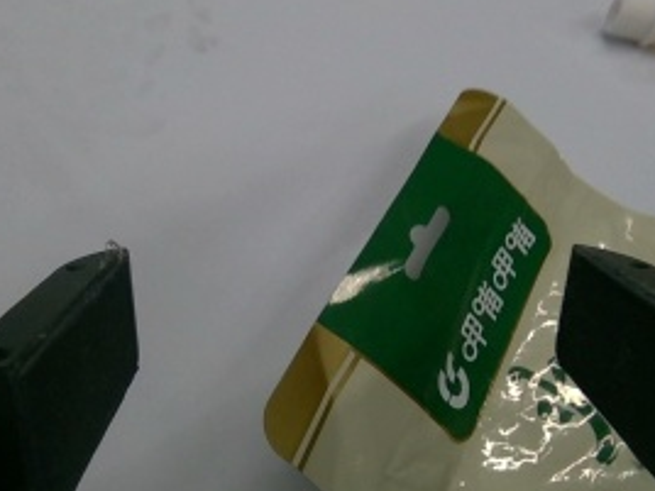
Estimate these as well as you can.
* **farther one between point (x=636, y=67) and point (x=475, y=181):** point (x=636, y=67)
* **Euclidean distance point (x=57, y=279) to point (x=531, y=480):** 11.4 cm
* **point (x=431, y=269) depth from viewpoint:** 13.7 cm
